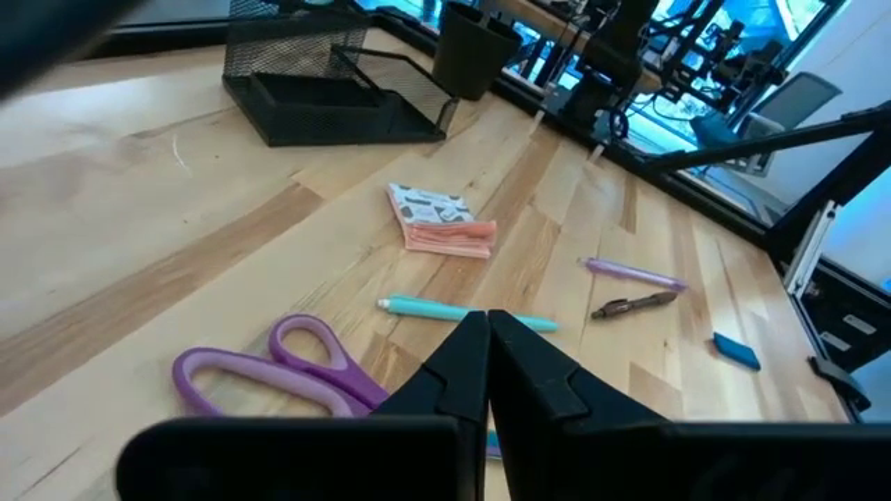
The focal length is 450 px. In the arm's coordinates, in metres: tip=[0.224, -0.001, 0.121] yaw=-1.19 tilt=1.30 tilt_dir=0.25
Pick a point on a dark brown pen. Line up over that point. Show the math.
Dark brown pen: pixel (617, 306)
Spot straight below the gripper: below the picture
Error right in the picture ~ 0.202 m
Error up in the picture ~ 0.209 m
Picture right, in the arm's axes = (cos(yaw), sin(yaw)) = (cos(-1.19), sin(-1.19)) = (0.372, -0.928)
Picture up, in the arm's axes = (-sin(yaw), cos(yaw)) = (0.928, 0.372)
Move = error right * picture right + error up * picture up = 0.202 * (0.372, -0.928) + 0.209 * (0.928, 0.372) = (0.269, -0.110) m
Goal = tip + move = (0.224, -0.001) + (0.269, -0.110) = (0.493, -0.111) m
Length of the move = sqrt(0.269**2 + (-0.110)**2) = 0.291 m
Lined up already (within 0.02 m)? 0.291 >= 0.02, so no
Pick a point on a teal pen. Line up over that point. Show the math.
Teal pen: pixel (404, 305)
Spot straight below the gripper: below the picture
Error right in the picture ~ 0.015 m
Error up in the picture ~ 0.135 m
Picture right, in the arm's axes = (cos(yaw), sin(yaw)) = (cos(-1.19), sin(-1.19)) = (0.372, -0.928)
Picture up, in the arm's axes = (-sin(yaw), cos(yaw)) = (0.928, 0.372)
Move = error right * picture right + error up * picture up = 0.015 * (0.372, -0.928) + 0.135 * (0.928, 0.372) = (0.131, 0.036) m
Goal = tip + move = (0.224, -0.001) + (0.131, 0.036) = (0.355, 0.035) m
Length of the move = sqrt(0.131**2 + 0.036**2) = 0.136 m
Lined up already (within 0.02 m)? 0.136 >= 0.02, so no
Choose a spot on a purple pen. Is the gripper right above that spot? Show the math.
Purple pen: pixel (602, 266)
Spot straight below the gripper: below the picture
Error right in the picture ~ 0.207 m
Error up in the picture ~ 0.268 m
Picture right, in the arm's axes = (cos(yaw), sin(yaw)) = (cos(-1.19), sin(-1.19)) = (0.372, -0.928)
Picture up, in the arm's axes = (-sin(yaw), cos(yaw)) = (0.928, 0.372)
Move = error right * picture right + error up * picture up = 0.207 * (0.372, -0.928) + 0.268 * (0.928, 0.372) = (0.326, -0.092) m
Goal = tip + move = (0.224, -0.001) + (0.326, -0.092) = (0.550, -0.093) m
Length of the move = sqrt(0.326**2 + (-0.092)**2) = 0.339 m
Lined up (within 0.02 m)? 0.339 >= 0.02, so no
